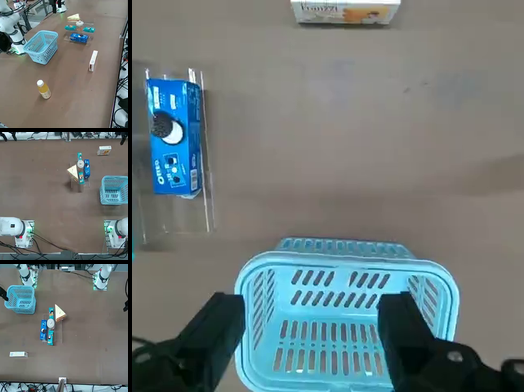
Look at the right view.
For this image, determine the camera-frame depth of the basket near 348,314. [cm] 64.8
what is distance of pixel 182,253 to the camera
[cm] 62.0
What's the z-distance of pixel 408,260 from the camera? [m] 0.442
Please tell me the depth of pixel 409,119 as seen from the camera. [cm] 56.6
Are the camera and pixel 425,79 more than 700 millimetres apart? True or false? False.
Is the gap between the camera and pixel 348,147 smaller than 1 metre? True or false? True.
